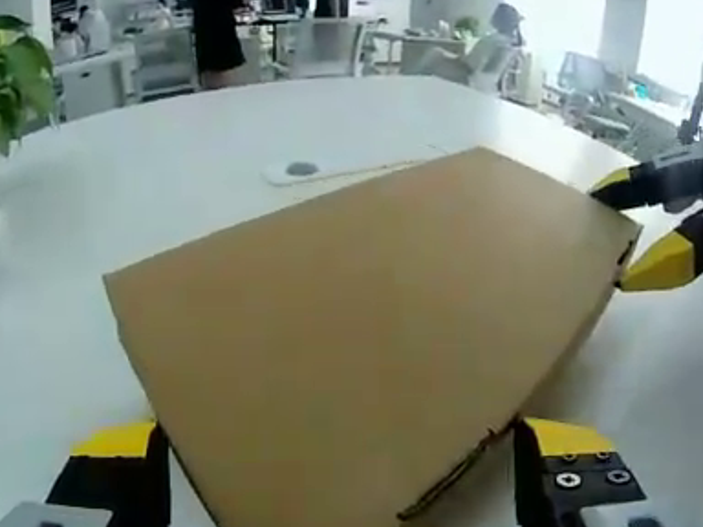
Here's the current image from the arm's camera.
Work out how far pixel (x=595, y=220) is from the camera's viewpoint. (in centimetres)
20.9cm
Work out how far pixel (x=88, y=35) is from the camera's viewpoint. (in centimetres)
353.4cm
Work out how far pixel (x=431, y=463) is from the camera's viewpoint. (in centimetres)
9.4cm
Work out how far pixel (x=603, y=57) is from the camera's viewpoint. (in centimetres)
356.0cm
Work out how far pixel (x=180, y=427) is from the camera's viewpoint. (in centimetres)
9.7cm
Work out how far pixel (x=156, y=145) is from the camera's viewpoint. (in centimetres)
54.5cm
